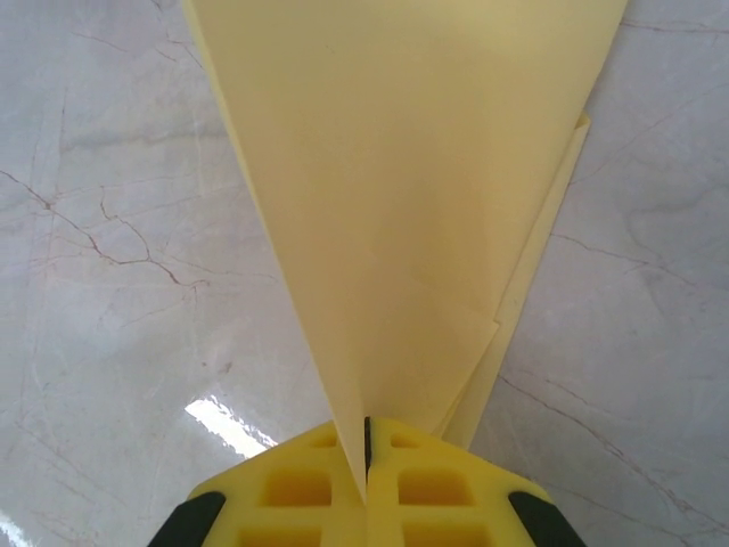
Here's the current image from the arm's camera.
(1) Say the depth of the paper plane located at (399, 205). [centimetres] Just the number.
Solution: 10.4
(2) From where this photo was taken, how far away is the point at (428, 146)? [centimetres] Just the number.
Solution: 10.4
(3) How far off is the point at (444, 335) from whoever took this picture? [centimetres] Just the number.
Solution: 9.7
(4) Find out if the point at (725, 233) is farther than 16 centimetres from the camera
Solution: No
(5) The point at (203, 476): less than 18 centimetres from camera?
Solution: Yes
